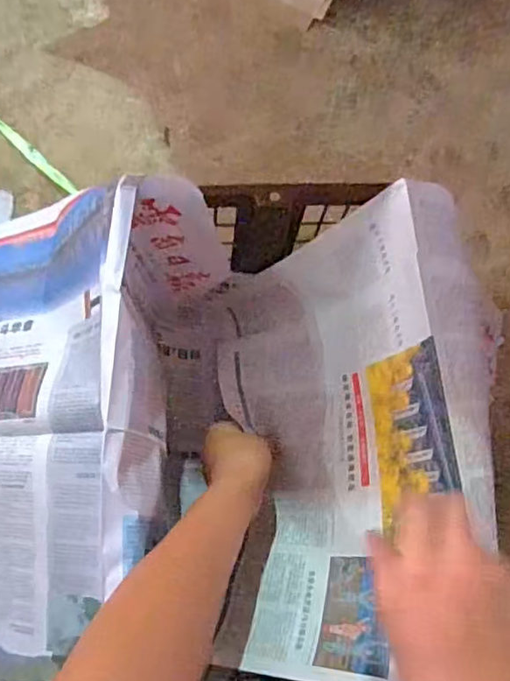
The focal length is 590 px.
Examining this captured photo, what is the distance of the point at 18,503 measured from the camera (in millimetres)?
532

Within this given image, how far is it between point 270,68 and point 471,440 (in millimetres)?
586

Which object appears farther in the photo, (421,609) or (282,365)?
(282,365)

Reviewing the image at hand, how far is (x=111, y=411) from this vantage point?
45.9 centimetres

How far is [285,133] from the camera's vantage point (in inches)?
32.28

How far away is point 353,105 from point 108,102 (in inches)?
12.71

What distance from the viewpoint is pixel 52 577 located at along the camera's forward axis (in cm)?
51.0

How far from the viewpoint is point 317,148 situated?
0.818m

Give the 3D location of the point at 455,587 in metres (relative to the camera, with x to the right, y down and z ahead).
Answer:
(0.116, 0.144, 0.328)

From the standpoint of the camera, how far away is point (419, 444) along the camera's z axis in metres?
0.517

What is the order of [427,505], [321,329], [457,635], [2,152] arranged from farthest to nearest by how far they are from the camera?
[2,152]
[321,329]
[427,505]
[457,635]

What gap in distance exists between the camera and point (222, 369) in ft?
2.171

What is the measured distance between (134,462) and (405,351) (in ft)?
0.859

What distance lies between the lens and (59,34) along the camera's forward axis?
0.831 metres

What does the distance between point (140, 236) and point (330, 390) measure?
0.244 meters

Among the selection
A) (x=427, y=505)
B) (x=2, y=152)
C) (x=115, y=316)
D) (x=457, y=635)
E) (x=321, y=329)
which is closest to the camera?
(x=457, y=635)

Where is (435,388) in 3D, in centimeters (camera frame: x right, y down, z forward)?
(15.2, 4.3, 50.2)

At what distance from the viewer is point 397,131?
0.841 m

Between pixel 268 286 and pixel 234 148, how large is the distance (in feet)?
0.799

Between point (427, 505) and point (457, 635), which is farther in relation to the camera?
point (427, 505)

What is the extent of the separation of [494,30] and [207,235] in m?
0.582

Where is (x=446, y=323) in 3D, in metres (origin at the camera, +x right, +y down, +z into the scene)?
(0.162, -0.011, 0.515)

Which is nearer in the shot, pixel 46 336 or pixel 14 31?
pixel 46 336
